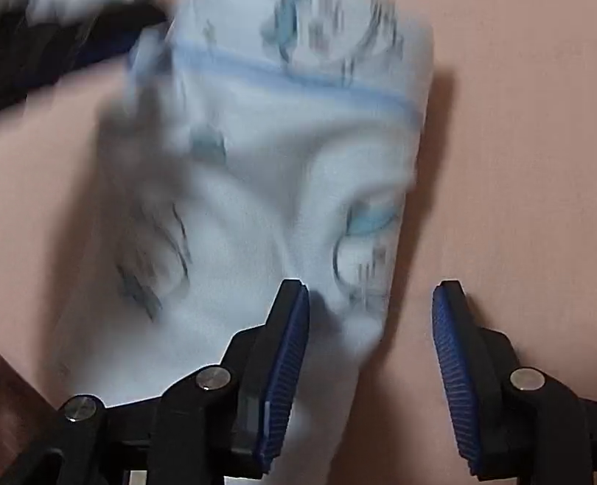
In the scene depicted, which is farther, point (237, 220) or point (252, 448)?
point (237, 220)

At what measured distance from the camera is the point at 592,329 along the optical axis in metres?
0.10

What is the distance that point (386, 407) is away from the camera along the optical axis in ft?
0.42

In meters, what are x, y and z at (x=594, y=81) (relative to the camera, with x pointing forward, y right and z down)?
(0.120, 0.096, -0.052)

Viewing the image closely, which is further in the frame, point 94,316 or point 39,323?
point 39,323

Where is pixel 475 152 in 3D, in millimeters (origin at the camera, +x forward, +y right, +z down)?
(135, 56, -28)

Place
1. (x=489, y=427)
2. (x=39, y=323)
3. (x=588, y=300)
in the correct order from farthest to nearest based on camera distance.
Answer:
1. (x=39, y=323)
2. (x=588, y=300)
3. (x=489, y=427)

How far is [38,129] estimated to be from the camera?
0.28 meters

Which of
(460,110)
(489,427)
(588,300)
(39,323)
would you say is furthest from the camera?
(39,323)

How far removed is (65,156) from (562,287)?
25.7cm

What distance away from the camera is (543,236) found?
0.12 m

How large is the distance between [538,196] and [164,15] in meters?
0.14

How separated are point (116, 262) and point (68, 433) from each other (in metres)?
0.10

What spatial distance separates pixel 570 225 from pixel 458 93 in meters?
0.06

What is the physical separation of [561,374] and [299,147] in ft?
0.32

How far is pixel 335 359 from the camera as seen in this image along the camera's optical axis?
12.8 centimetres

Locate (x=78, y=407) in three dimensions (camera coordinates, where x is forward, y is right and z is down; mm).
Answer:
(80, -45, 33)

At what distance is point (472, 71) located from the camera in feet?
0.47

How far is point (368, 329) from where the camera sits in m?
0.13

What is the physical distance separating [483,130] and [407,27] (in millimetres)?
42

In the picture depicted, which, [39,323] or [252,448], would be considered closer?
[252,448]

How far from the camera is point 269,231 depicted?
0.454ft

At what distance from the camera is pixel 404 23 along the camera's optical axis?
0.12 m
